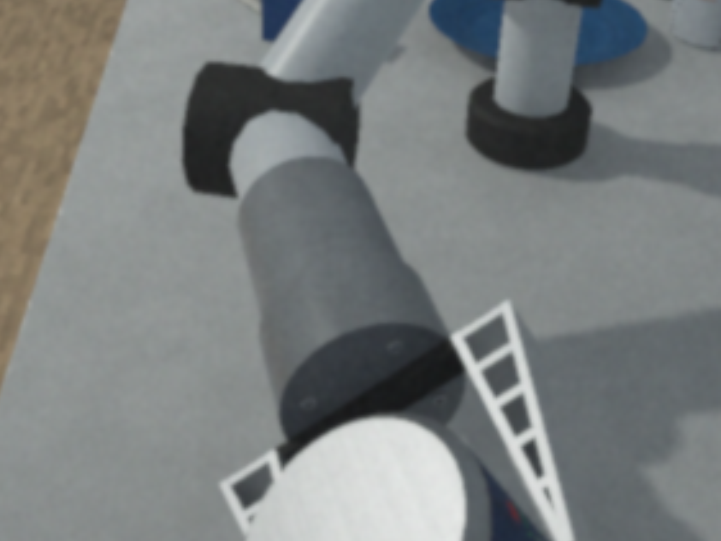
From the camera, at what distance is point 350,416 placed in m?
0.331

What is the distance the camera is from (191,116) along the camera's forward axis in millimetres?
454

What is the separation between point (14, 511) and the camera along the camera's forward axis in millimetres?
451

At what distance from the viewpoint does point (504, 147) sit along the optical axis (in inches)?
26.44

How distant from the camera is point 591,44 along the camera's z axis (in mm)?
834

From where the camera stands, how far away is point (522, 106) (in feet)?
2.192

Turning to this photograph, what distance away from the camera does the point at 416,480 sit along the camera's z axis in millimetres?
229

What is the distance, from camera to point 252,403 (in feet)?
1.656

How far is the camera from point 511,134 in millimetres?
663
